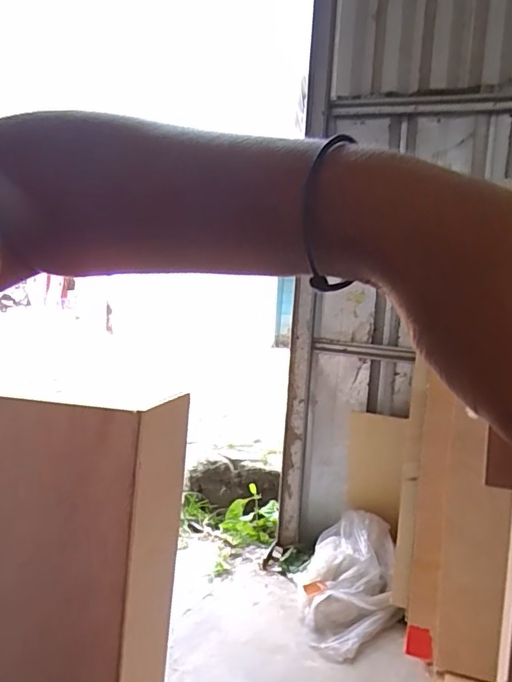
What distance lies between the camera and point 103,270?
267 mm

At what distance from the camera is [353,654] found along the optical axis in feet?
4.157

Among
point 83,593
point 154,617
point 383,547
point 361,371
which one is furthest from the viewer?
point 361,371

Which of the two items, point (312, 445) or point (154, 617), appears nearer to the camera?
point (154, 617)

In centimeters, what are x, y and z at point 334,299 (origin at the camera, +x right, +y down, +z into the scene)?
(27.6, -14.4, 179.7)

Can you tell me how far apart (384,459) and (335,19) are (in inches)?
62.68

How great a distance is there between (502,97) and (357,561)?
154.2 cm

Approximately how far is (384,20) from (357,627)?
200.4cm

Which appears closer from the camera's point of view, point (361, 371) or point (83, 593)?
point (83, 593)

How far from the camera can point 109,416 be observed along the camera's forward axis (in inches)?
20.91

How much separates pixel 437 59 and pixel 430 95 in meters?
0.190

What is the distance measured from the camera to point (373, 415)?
1730 mm

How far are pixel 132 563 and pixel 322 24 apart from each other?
2067 millimetres

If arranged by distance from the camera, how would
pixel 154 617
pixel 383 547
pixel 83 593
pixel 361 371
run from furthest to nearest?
pixel 361 371, pixel 383 547, pixel 154 617, pixel 83 593

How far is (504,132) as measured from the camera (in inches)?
66.39

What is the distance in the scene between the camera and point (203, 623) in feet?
4.449

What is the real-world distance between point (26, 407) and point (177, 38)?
45.1cm

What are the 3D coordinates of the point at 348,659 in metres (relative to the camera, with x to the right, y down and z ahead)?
(0.228, 0.781, 1.255)

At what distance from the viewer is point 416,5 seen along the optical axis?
1835 mm

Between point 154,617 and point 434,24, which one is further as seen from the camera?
point 434,24

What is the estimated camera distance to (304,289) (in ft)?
5.898

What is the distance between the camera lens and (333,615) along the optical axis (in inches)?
54.74

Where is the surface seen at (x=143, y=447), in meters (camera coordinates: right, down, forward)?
(-0.117, 0.111, 0.535)
